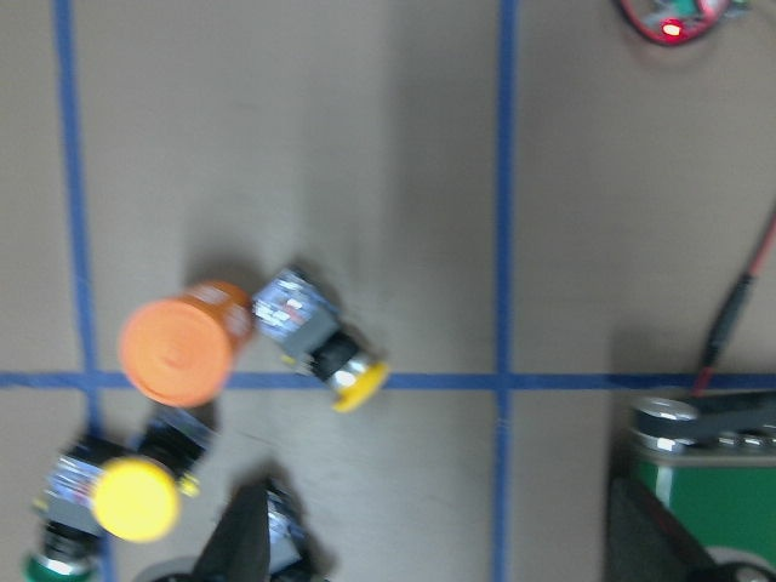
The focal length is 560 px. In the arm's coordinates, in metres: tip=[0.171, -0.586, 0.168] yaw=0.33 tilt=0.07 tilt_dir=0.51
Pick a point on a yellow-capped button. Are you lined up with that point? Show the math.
Yellow-capped button: pixel (136, 503)
Going straight down, the gripper lands at: (394, 360)
Offset right in the picture ≈ -0.125 m
Offset up in the picture ≈ -0.046 m
Picture right, in the arm's axes = (cos(yaw), sin(yaw)) = (cos(0.33), sin(0.33)) = (0.946, 0.324)
Picture up, in the arm's axes = (-sin(yaw), cos(yaw)) = (-0.324, 0.946)
Move = offset right × picture right + offset up × picture up = -0.125 × (0.946, 0.324) + (-0.046) × (-0.324, 0.946) = (-0.103, -0.084) m
Goal = tip + move = (0.171, -0.586) + (-0.103, -0.084) = (0.068, -0.670) m
Distance to move = √((-0.103)² + (-0.084)²) = 0.133 m
Lined up (within 0.02 m)? 0.133 ≥ 0.02, so no
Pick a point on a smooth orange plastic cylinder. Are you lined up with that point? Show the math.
Smooth orange plastic cylinder: pixel (182, 342)
Going straight down, the gripper lands at: (394, 360)
Offset right in the picture ≈ -0.098 m
Offset up in the picture ≈ 0.029 m
Picture right, in the arm's axes = (cos(yaw), sin(yaw)) = (cos(0.33), sin(0.33)) = (0.946, 0.324)
Picture up, in the arm's axes = (-sin(yaw), cos(yaw)) = (-0.324, 0.946)
Move = offset right × picture right + offset up × picture up = -0.098 × (0.946, 0.324) + 0.029 × (-0.324, 0.946) = (-0.102, -0.004) m
Goal = tip + move = (0.171, -0.586) + (-0.102, -0.004) = (0.069, -0.590) m
Distance to move = √((-0.102)² + (-0.004)²) = 0.102 m
Lined up (within 0.02 m)? 0.102 ≥ 0.02, so no
